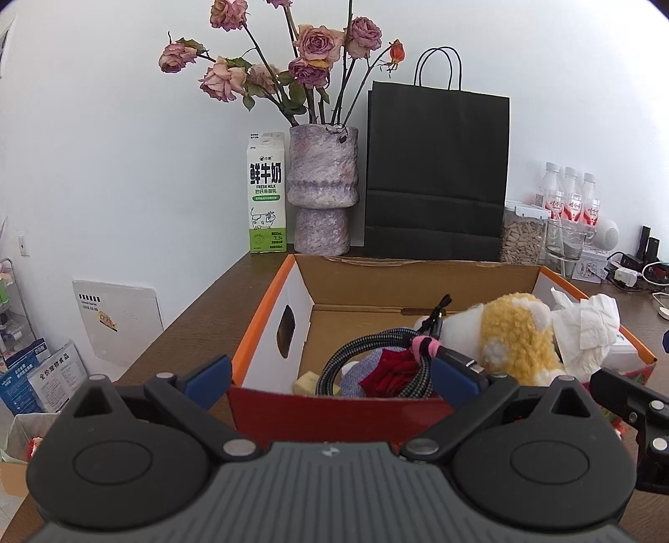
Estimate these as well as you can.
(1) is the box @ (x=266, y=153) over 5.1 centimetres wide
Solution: Yes.
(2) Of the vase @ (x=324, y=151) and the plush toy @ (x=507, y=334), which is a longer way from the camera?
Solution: The vase.
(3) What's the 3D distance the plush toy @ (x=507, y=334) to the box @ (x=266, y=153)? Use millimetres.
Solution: 506 millimetres.
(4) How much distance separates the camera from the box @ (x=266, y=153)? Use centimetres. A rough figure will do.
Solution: 54 centimetres.
